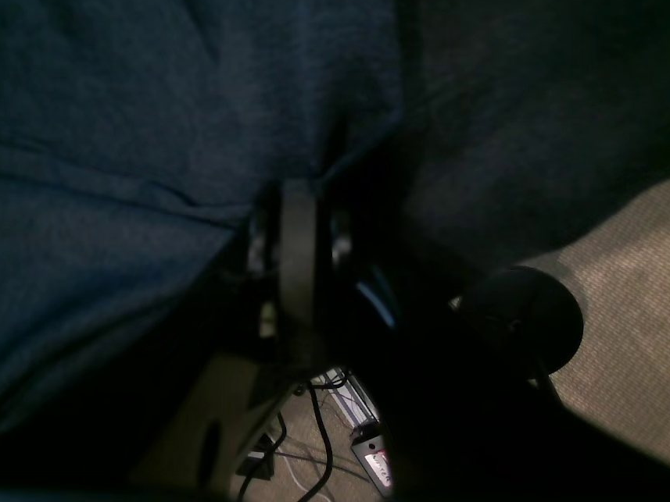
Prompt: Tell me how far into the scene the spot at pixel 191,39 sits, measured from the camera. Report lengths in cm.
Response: 12.1

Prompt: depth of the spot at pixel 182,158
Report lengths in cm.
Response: 12.9

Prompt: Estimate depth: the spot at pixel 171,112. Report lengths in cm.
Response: 12.6

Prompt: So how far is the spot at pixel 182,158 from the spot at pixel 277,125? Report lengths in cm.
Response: 3.4

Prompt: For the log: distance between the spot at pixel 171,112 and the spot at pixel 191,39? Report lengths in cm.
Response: 2.1

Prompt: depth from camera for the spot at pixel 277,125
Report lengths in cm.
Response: 11.7

